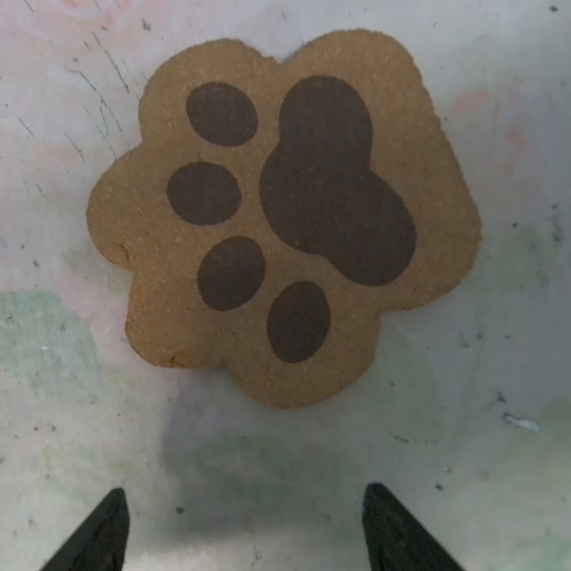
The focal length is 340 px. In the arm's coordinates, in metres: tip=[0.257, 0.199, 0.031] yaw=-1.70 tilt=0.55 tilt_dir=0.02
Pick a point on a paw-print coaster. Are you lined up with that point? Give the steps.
Paw-print coaster: pixel (283, 216)
Going straight down, the gripper lands at: (245, 472)
Offset right in the image: about 0.014 m
Offset up in the image: about 0.081 m
Image right, in the arm's axes = (cos(yaw), sin(yaw)) = (cos(-1.70), sin(-1.70)) = (-0.129, -0.992)
Image up, in the arm's axes = (-sin(yaw), cos(yaw)) = (0.992, -0.129)
Move = offset right * image right + offset up * image up = 0.014 * (-0.129, -0.992) + 0.081 * (0.992, -0.129) = (0.079, -0.024) m
New position = tip + move = (0.257, 0.199) + (0.079, -0.024) = (0.336, 0.175) m
Distance to move = sqrt(0.079^2 + (-0.024)^2) = 0.083 m
Lined up (within 0.02 m)? 0.083 >= 0.02, so no
